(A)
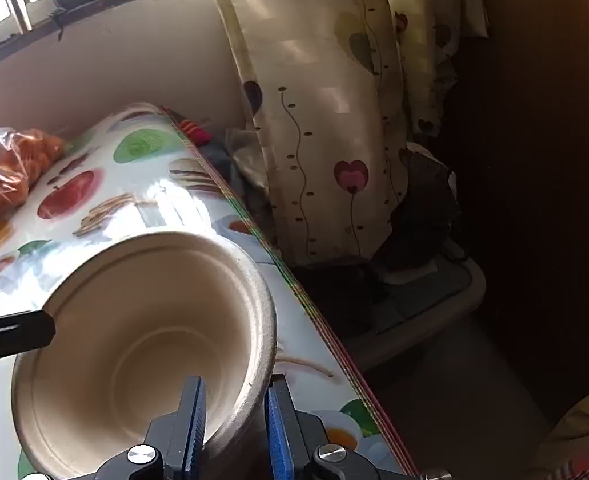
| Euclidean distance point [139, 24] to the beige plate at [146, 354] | 58.0 cm. |
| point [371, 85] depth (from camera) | 36.4 cm. |
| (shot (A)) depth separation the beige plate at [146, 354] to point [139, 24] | 32.2 cm. |
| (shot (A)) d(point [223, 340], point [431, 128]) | 74.1 cm. |
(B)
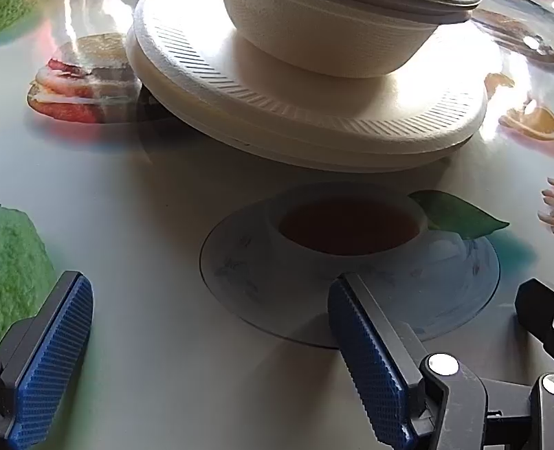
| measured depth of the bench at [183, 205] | 14.6 cm. |
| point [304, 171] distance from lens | 16.3 cm. |
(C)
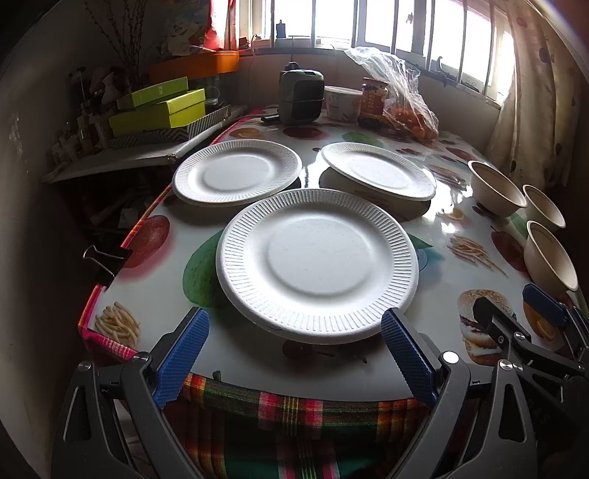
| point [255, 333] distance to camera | 14.9 cm. |
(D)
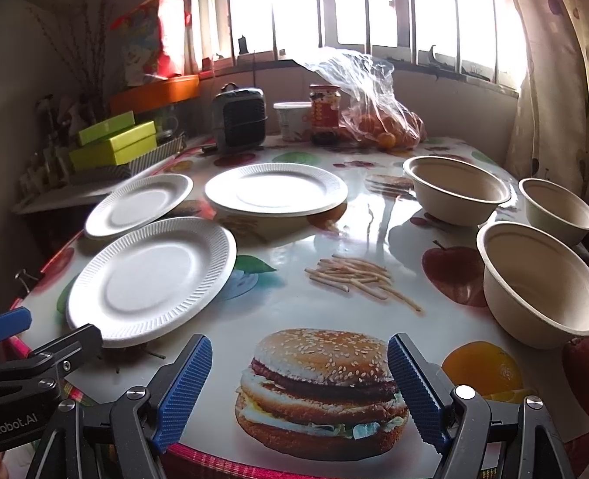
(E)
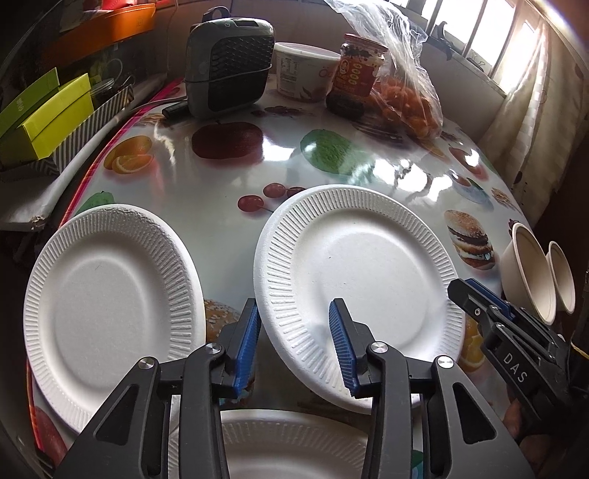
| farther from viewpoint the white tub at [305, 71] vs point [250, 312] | The white tub at [305, 71]. |
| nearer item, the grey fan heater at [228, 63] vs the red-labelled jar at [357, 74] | The grey fan heater. |
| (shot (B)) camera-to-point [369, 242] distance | 14.7 cm. |
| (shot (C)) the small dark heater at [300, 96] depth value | 41.1 cm. |
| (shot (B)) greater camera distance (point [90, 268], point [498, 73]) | Point [498, 73]. |
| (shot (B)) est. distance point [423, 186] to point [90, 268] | 13.1 cm. |
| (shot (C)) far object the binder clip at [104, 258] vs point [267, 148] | Point [267, 148]. |
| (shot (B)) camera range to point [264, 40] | 16.1 cm. |
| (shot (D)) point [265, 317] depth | 17.6 cm. |
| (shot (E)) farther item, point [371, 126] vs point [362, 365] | Point [371, 126]. |
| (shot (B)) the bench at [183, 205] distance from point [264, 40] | 7.6 cm. |
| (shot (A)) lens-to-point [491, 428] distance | 70.6 cm. |
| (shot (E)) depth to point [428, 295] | 15.7 cm. |
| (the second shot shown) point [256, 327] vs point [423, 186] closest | Point [256, 327]. |
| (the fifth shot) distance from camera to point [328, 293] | 14.0 cm. |
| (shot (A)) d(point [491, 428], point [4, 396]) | 97.2 cm. |
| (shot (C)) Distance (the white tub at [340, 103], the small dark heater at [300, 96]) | 14.1 cm. |
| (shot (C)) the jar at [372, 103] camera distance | 44.3 cm. |
